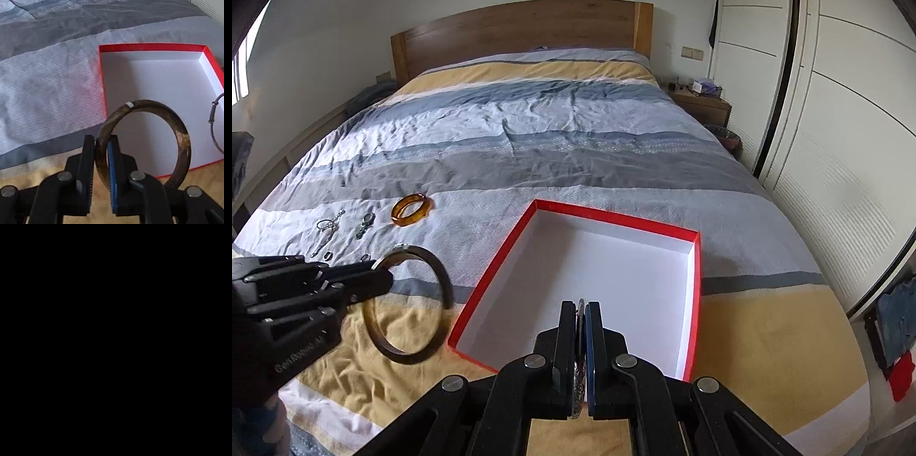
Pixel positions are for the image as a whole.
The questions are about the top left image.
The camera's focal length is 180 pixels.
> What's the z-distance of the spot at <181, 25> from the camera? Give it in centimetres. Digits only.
40.1
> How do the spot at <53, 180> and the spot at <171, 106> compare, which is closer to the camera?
spot at <53, 180>
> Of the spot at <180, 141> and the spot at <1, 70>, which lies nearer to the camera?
spot at <180, 141>
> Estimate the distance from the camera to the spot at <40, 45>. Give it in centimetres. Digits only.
32.3
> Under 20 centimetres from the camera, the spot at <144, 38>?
No
